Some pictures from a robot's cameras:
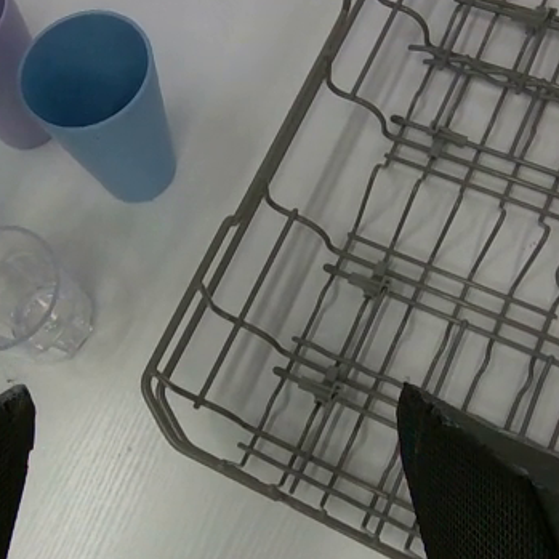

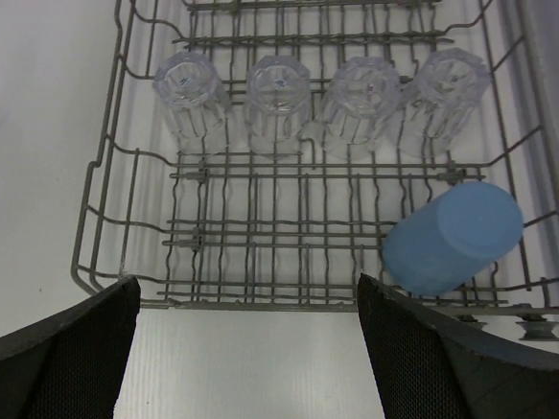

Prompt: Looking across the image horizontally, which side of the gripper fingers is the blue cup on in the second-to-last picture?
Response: left

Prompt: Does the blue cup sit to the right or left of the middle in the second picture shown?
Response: right

